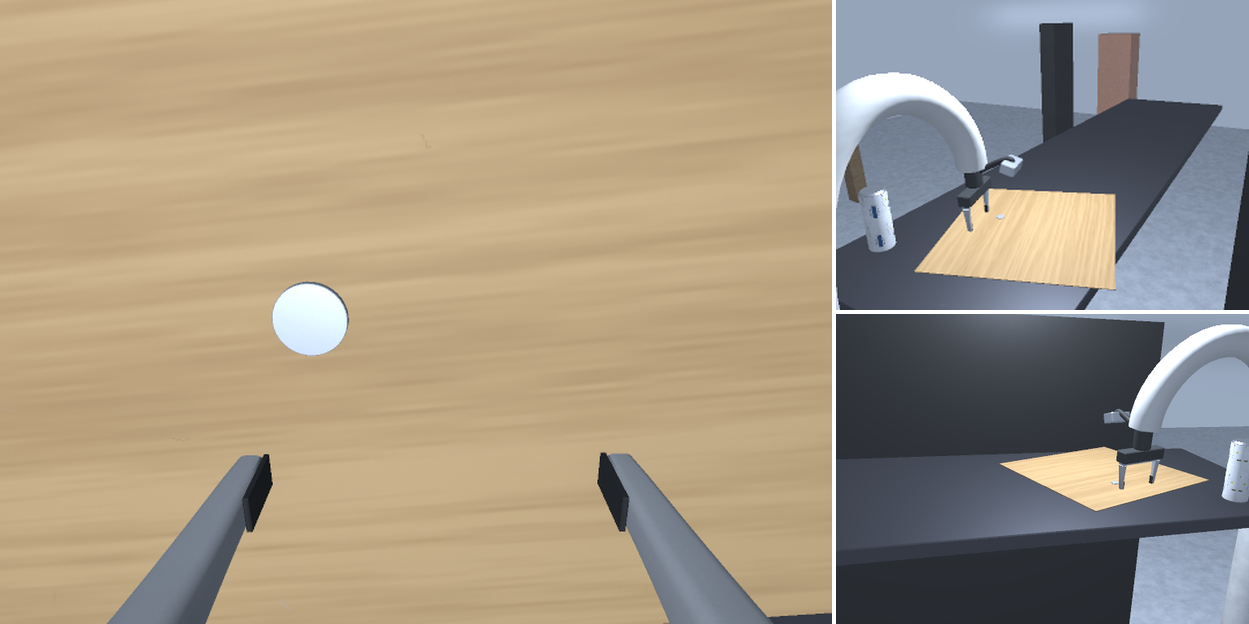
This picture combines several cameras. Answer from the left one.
- How far does the coin at pixel [309, 318] lie from the point of view of this shot? Use mm. Answer in a sentence.
- The coin at pixel [309, 318] lies at roughly 139 mm from the camera.
- How much distance separates the camera from point [712, 38]? Use mm. Tell me briefly.
- Measured from the camera, point [712, 38] is 121 mm away.
- Depth estimate for point [181, 51], please. Use mm. Tell me briefly.
- Point [181, 51] appears at a camera distance of 124 mm.
- the depth at point [553, 585]? Use mm. Tell me briefly.
- Measured from the camera, point [553, 585] is 164 mm away.
- Can you tell me which is farther away, point [492, 203] or point [391, 491]? Answer in a sentence.
- In terms of distance to the camera, between point [492, 203] and point [391, 491] the larger belongs to point [391, 491].
